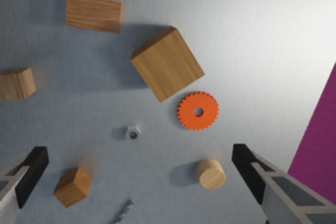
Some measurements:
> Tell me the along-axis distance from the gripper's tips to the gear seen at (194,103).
Approximately 18.4 centimeters.
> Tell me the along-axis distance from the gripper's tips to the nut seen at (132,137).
Approximately 18.6 centimeters.
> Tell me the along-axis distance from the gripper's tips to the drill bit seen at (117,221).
Approximately 18.6 centimeters.
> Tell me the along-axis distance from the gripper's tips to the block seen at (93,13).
Approximately 17.1 centimeters.
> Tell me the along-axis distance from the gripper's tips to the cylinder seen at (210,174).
Approximately 16.9 centimeters.
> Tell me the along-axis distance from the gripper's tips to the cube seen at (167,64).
Approximately 13.6 centimeters.
